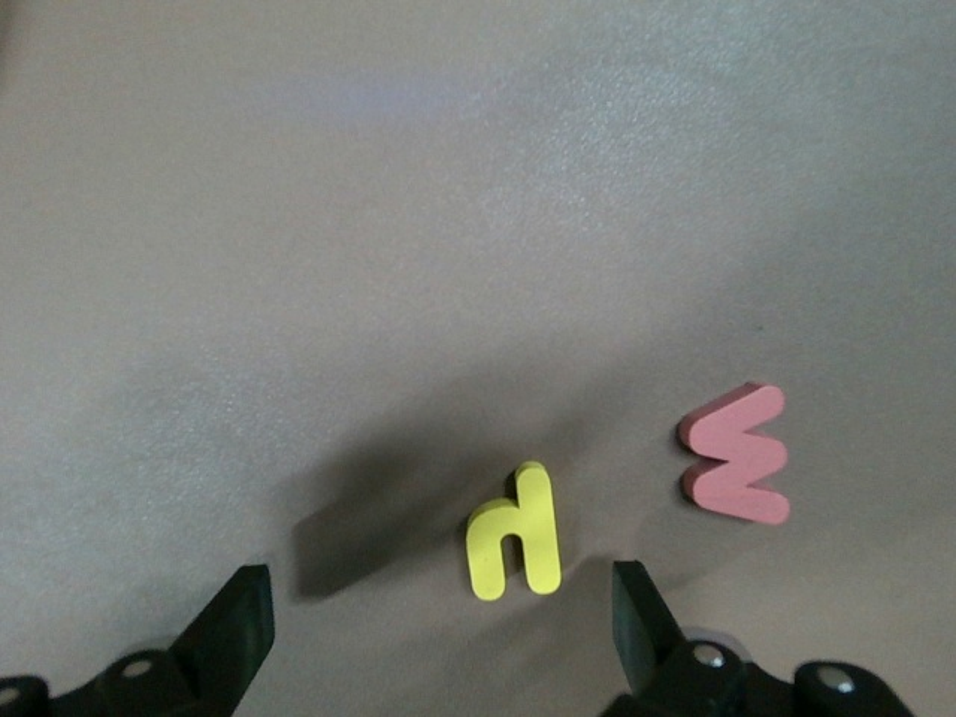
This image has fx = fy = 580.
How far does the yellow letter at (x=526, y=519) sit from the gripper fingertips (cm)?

approx. 3.4 cm

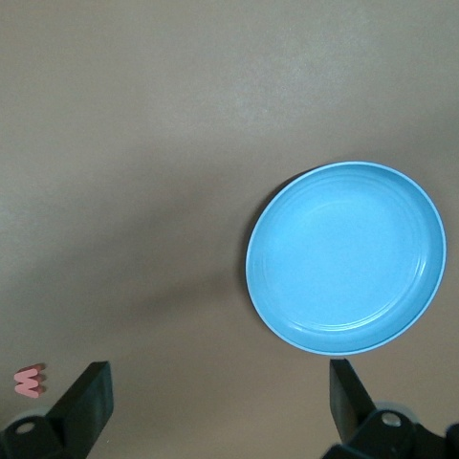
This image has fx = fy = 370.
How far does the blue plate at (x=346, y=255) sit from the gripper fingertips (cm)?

approx. 24.4 cm

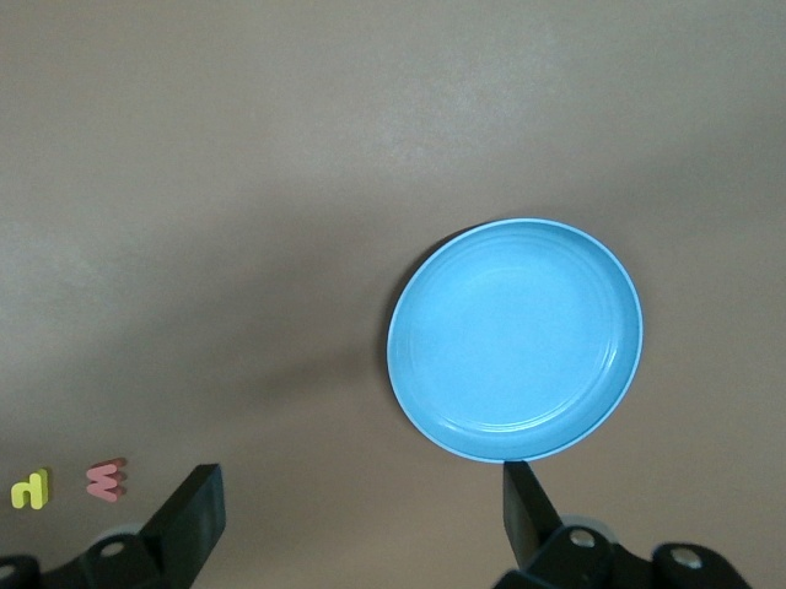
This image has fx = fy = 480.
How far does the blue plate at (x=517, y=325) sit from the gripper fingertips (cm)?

approx. 24.2 cm

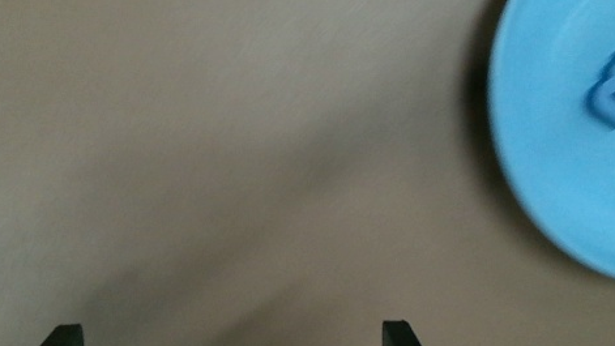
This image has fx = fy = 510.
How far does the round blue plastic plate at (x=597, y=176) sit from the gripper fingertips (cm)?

approx. 20.8 cm

